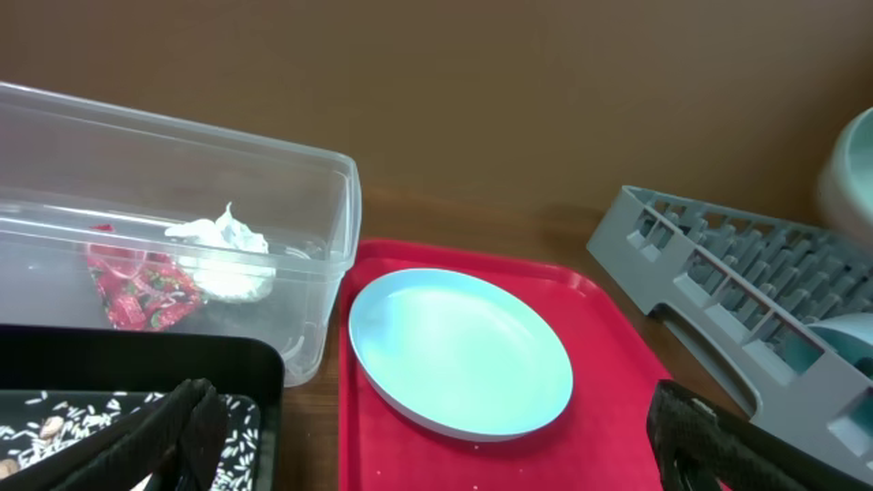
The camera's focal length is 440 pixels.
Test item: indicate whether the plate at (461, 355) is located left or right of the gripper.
Right.
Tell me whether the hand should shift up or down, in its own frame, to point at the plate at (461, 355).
Down.
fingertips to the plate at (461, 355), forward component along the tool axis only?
22.0 centimetres.
